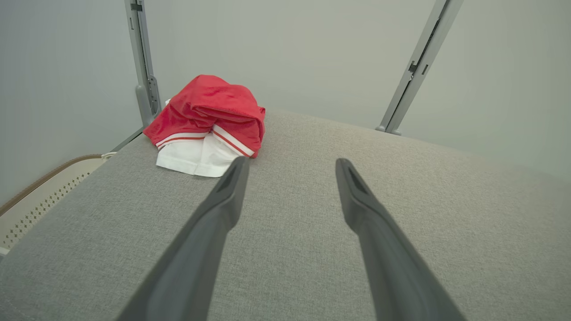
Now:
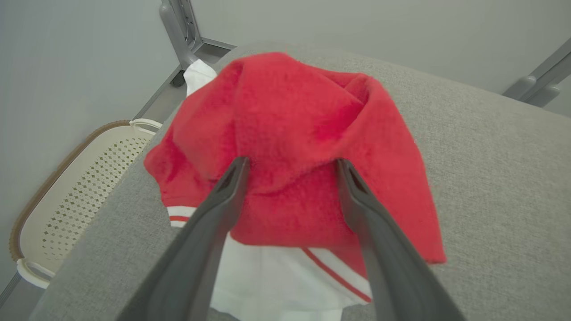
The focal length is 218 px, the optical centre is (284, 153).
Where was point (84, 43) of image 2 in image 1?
[82, 98]
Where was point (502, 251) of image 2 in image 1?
[313, 159]
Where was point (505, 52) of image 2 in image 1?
[357, 112]
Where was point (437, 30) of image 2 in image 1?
[317, 102]
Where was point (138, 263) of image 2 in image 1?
[140, 164]
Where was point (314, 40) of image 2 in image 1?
hidden
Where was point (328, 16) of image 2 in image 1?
[252, 96]
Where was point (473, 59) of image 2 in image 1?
[342, 118]
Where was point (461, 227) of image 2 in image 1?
[295, 152]
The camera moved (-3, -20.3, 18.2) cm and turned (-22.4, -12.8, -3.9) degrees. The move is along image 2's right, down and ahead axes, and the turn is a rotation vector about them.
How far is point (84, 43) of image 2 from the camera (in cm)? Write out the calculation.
In image 1: (82, 98)
Lens distortion: too large to triangulate
Depth by eye ~ 38.6 cm
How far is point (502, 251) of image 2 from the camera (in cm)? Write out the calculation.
In image 1: (313, 159)
Lens distortion: too large to triangulate
Depth by eye ~ 15.7 cm
